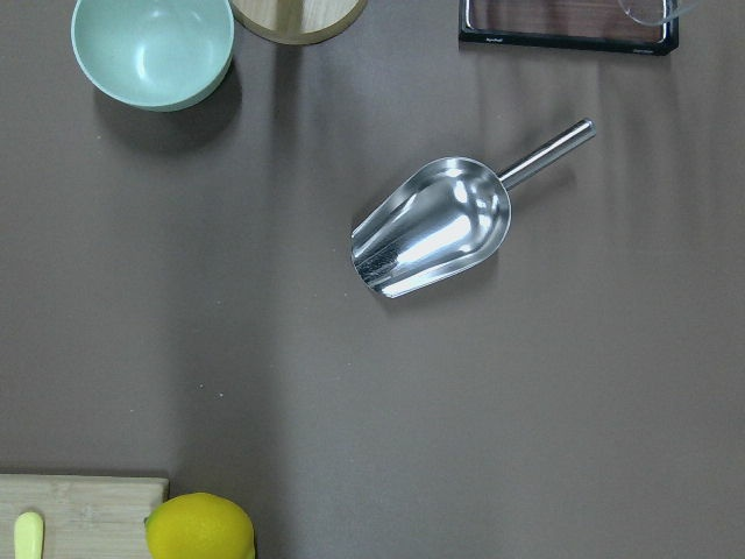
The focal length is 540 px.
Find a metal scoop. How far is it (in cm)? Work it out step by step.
Location: (444, 221)
Opposite edges: (455, 158), (499, 245)
Span in pixels = √((499 − 455)² + (245 − 158)²) = 97 px
Real span ≈ 8.5 cm
Depth = focal length × real span ÷ span in pixels = 540 × 8.5 ÷ 97 = 47.3 cm
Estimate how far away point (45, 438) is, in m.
0.471
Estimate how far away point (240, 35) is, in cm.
50.9
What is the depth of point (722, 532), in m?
0.491
